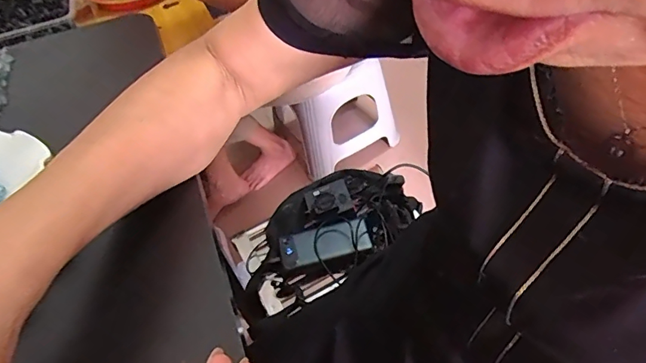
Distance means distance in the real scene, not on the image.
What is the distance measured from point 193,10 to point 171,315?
792 mm

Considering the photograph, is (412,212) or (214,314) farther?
(412,212)

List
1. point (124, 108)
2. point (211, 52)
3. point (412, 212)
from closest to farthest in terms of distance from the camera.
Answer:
point (124, 108) → point (211, 52) → point (412, 212)

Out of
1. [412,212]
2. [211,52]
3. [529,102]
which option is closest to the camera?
[529,102]

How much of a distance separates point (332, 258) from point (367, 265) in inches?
8.94

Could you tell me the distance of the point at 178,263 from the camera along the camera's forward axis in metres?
0.358

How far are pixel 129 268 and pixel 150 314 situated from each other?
42 millimetres

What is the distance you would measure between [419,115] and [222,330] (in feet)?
3.464

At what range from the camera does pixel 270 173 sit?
4.166 ft

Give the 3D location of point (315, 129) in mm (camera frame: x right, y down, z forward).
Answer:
(-16, -133, 1174)

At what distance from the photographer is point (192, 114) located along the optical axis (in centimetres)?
32.0

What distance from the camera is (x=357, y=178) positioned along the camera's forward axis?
84.2 centimetres

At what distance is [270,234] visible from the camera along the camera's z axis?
82.6 cm

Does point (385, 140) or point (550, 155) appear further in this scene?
point (385, 140)

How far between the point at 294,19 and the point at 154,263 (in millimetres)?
200

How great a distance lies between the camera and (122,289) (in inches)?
13.10

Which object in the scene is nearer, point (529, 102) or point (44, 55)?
point (529, 102)

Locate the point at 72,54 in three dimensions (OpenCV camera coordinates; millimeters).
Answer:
(-260, -134, 505)

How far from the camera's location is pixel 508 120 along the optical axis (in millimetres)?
221

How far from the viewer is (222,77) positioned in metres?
0.345

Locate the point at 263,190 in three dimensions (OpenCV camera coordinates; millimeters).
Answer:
(-158, 23, 1273)

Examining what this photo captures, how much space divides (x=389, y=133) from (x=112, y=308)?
1.040 metres

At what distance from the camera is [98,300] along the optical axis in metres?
0.322
